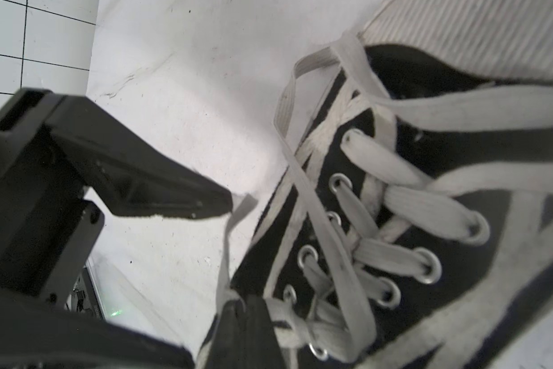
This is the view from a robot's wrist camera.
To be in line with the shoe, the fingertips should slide 6 centimeters to the right.
